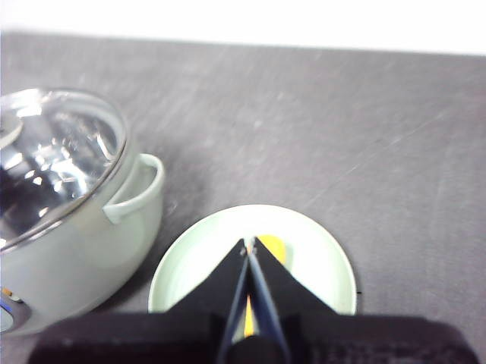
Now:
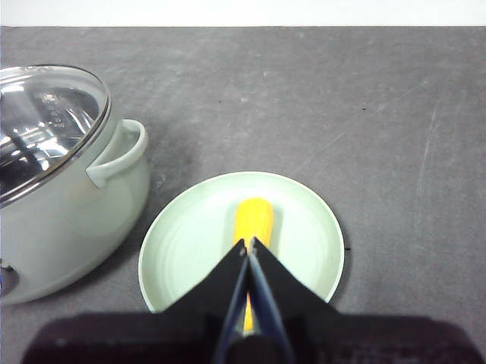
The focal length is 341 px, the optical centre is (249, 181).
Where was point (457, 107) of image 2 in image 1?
[473, 144]
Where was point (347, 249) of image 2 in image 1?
[358, 292]
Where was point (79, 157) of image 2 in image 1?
[97, 195]
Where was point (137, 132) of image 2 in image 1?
[155, 167]
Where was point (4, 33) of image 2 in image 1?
[21, 38]
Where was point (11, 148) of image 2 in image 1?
[24, 168]
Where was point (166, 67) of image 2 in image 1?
[181, 84]
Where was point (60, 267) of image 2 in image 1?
[72, 301]
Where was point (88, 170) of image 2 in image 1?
[106, 208]
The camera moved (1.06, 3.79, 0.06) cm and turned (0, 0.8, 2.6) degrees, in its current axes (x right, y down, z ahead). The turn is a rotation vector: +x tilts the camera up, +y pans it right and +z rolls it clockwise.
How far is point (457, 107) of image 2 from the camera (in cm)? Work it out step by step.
Match in image 1: (473, 144)
Lens distortion: small
Corrected for the turn = (473, 144) rotated by (0, -0.8, -2.6) degrees = (464, 134)
Shift in y = 134 - 107 = 27 px
Pixels from centre = 134 - 181 = -47 px
Depth = (focal length × move down - pixels from centre × move ahead) / shift = (341 × 3.79 - (-47) × 0.06) / 27 = (1292.39 - (-2.82)) / 27 = 1295.21 / 27 = 48.0 cm
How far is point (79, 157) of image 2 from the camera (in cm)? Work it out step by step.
Match in image 1: (97, 195)
Lens distortion: small
Corrected for the turn = (97, 195) rotated by (0, -0.8, -2.6) degrees = (92, 202)
Shift in y = 202 - 157 = 45 px
Pixels from centre = 202 - 181 = 21 px
Depth = (focal length × move down - pixels from centre × move ahead) / shift = (341 × 3.79 - 21 × 0.06) / 45 = (1292.39 - 1.26) / 45 = 1291.13 / 45 = 28.7 cm
